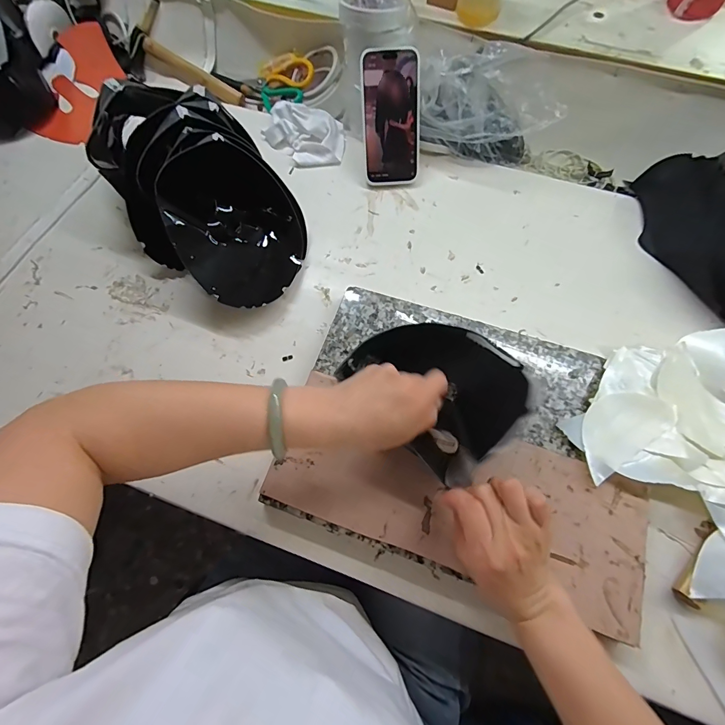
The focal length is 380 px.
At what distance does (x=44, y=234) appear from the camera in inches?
22.56

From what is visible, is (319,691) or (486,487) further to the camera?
(486,487)

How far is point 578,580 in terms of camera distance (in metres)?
0.369

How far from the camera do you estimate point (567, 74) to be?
1.835 ft

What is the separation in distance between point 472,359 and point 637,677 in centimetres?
33.9

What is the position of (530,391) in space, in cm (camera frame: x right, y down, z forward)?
(14.7, 2.6, 33.7)

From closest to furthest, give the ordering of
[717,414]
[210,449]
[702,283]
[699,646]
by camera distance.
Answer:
[210,449], [699,646], [717,414], [702,283]

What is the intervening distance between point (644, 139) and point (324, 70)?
50.9cm

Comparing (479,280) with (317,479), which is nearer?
(317,479)

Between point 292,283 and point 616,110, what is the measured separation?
0.541 m

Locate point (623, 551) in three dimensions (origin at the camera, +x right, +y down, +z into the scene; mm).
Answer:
(255, 185, 376)

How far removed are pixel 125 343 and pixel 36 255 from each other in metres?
0.210

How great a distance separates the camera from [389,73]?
523 mm

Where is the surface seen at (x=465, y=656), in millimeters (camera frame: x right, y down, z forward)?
(120, 340, 444)

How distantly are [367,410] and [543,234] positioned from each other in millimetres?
404

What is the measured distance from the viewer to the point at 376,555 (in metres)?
0.403

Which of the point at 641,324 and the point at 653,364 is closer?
the point at 653,364

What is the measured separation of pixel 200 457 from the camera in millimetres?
317

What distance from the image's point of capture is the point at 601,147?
1.959 feet

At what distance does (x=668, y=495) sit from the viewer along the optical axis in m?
0.424

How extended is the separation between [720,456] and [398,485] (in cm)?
34.4

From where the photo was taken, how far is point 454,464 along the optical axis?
1.304 feet

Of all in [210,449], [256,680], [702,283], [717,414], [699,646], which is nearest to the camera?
[256,680]
